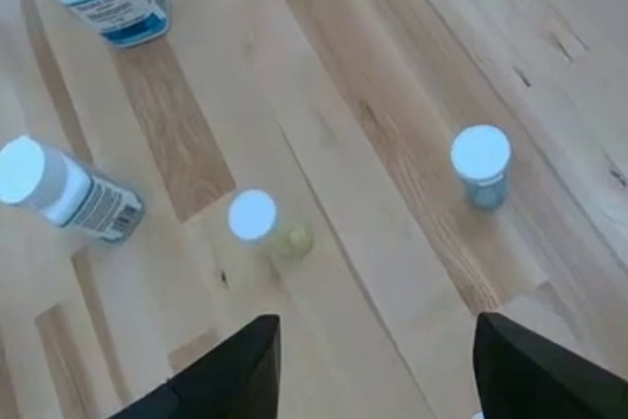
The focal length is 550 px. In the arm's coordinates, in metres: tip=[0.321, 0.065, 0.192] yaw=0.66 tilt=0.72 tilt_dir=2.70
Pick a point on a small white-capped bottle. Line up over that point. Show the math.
Small white-capped bottle: at (44, 183)
Where the gripper would land: (487, 374)
Offset right in the picture ≈ -0.223 m
Offset up in the picture ≈ 0.103 m
Picture right, in the arm's axes = (cos(yaw), sin(yaw)) = (cos(0.66), sin(0.66)) = (0.790, 0.613)
Picture up, in the arm's axes = (-sin(yaw), cos(yaw)) = (-0.613, 0.790)
Move = offset right · picture right + offset up · picture up = -0.223 · (0.790, 0.613) + 0.103 · (-0.613, 0.790) = (-0.239, -0.055) m
New position = tip + move = (0.321, 0.065) + (-0.239, -0.055) = (0.082, 0.010) m
Distance to move = √((-0.239)² + (-0.055)²) = 0.245 m
Lined up before the move (within 0.02 m)? 0.245 ≥ 0.02, so no
